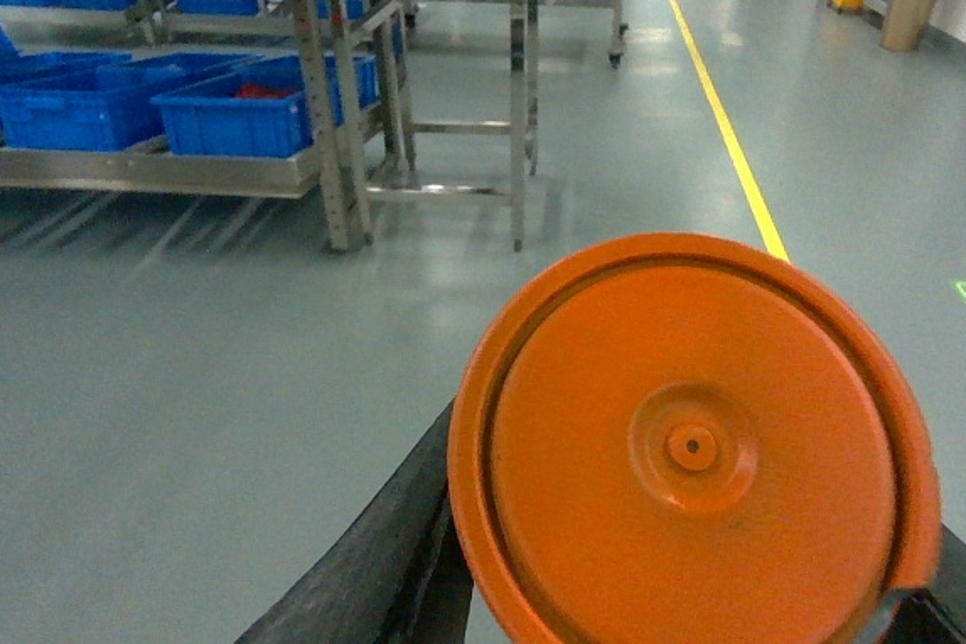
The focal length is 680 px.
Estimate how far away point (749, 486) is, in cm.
6.7
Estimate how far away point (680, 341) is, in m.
0.069
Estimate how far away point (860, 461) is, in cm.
6.6
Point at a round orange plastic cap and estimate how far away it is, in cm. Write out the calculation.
Pixel: (692, 440)
Edges: (450, 439), (928, 439)
Size in pixels = 928 − 450 = 478 px
Physical size ≈ 4.7 cm
Distance from the camera = focal length × physical size / size in pixels = 680 × 4.7 / 478 = 6.7 cm
